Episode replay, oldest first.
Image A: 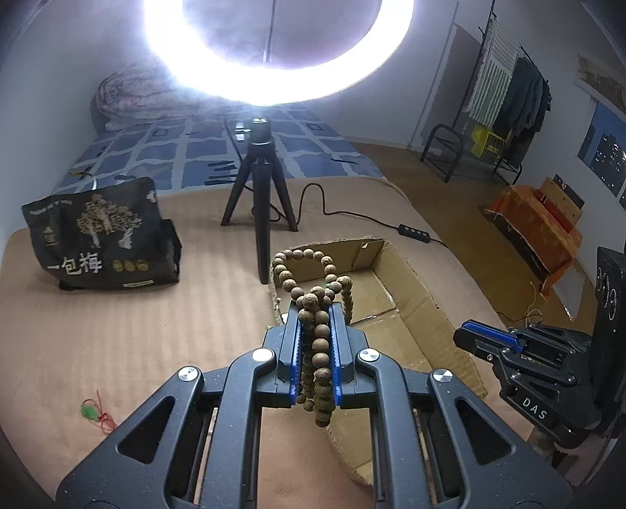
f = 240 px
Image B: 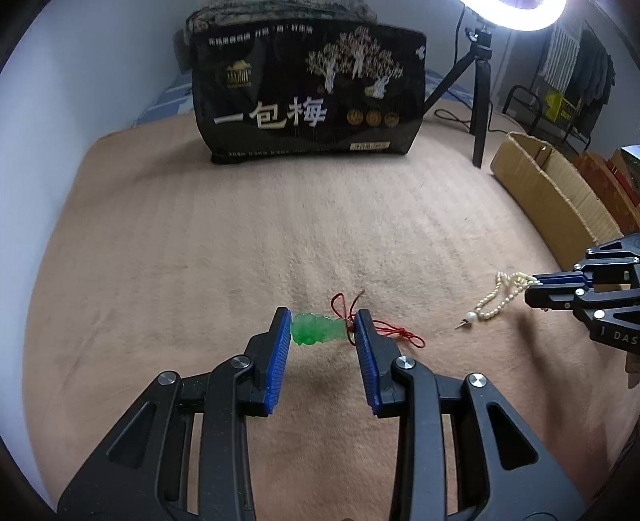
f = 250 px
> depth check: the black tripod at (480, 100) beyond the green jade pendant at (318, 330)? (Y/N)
Y
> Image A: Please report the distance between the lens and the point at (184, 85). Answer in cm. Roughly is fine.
68cm
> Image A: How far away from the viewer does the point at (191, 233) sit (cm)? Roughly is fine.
35cm
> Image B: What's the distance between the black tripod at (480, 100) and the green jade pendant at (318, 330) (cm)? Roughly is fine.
35cm
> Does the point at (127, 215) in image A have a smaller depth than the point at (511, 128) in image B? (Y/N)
Y
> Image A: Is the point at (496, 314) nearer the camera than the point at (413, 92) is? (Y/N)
Y
